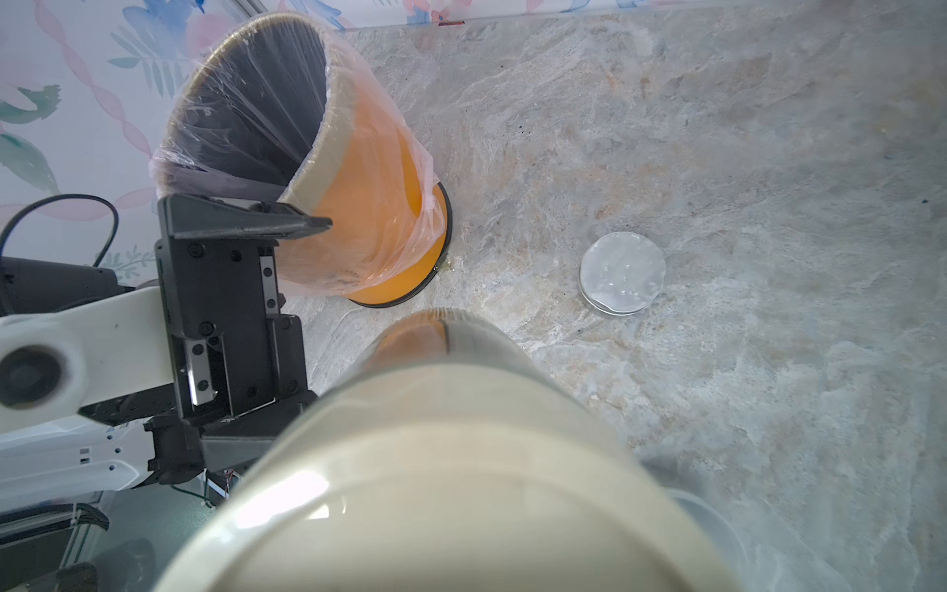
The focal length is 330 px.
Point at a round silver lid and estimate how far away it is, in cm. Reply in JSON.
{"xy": [622, 272], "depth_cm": 35.2}
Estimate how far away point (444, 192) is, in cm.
51.8
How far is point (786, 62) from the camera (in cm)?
39.8
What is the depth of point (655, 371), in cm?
38.1
